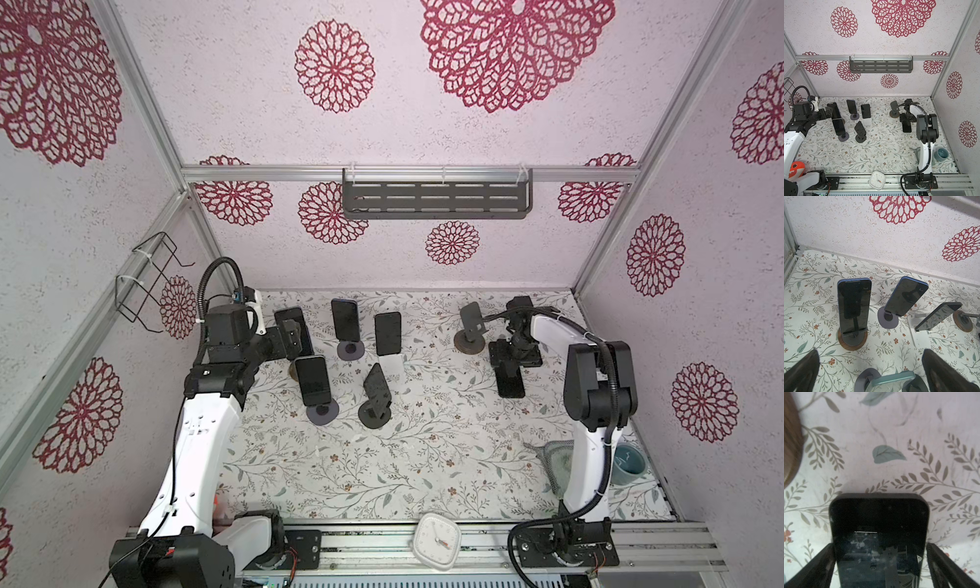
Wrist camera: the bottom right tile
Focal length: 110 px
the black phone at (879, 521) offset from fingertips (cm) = left: 0 / up: 3 / back: 0
